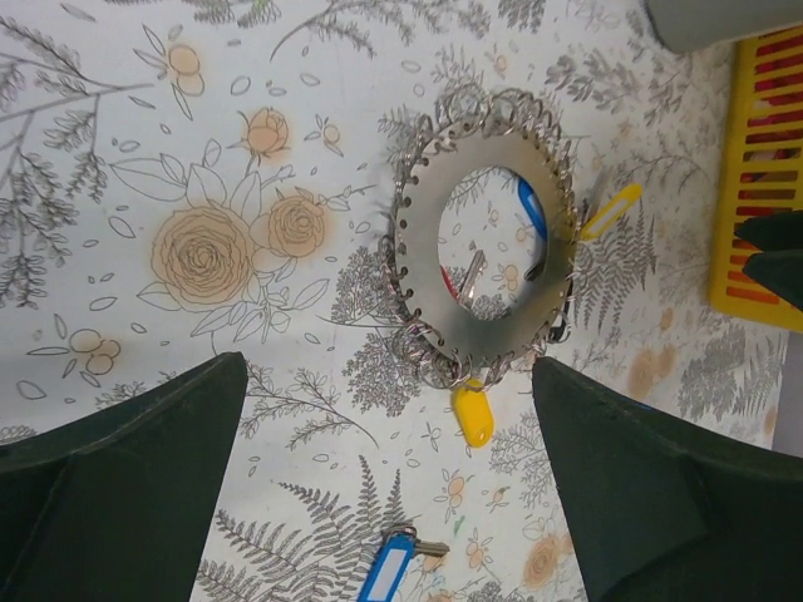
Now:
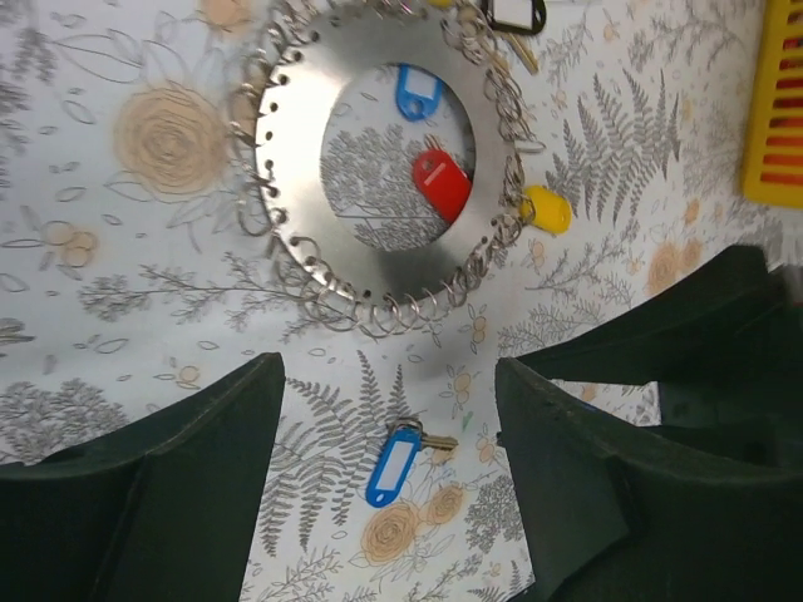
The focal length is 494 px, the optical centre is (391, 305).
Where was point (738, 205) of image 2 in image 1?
[706, 313]
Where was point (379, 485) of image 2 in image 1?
[371, 596]
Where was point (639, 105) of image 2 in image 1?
[621, 225]
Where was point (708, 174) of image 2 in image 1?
[680, 286]
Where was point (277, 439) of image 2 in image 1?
[274, 548]
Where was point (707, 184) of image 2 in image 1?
[679, 295]
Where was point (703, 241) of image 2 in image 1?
[676, 346]
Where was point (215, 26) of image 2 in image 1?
[256, 153]
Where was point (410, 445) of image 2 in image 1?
[404, 553]
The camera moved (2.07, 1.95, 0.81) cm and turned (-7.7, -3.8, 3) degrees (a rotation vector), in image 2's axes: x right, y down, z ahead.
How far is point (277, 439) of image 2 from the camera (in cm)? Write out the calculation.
Same point in image 1: (274, 548)
Lens distortion: small
Without the rotation = (274, 548) rotated by (7.7, 3.8, -3) degrees = (324, 472)
Parallax in x = 324 − 277 = 47 px
Pixels from centre = 324 − 391 = -67 px
Depth = (focal length × move right − pixels from centre × move ahead) / parallax = (494 × 2.07 − (-67) × 0.81) / 47 = (1022.58 − (-54.27)) / 47 = 1076.85 / 47 = 22.9 cm
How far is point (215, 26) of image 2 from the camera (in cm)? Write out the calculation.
Same point in image 1: (256, 153)
Lens distortion: small
Without the rotation = (256, 153) rotated by (7.7, 3.8, -3) degrees = (275, 87)
Parallax in y = 87 − 26 = 61 px
Pixels from centre = 87 − 305 = -218 px
Depth = (focal length × move down − pixels from centre × move ahead) / parallax = (494 × 1.95 − (-218) × 0.81) / 61 = (963.3 − (-176.58)) / 61 = 1139.88 / 61 = 18.7 cm
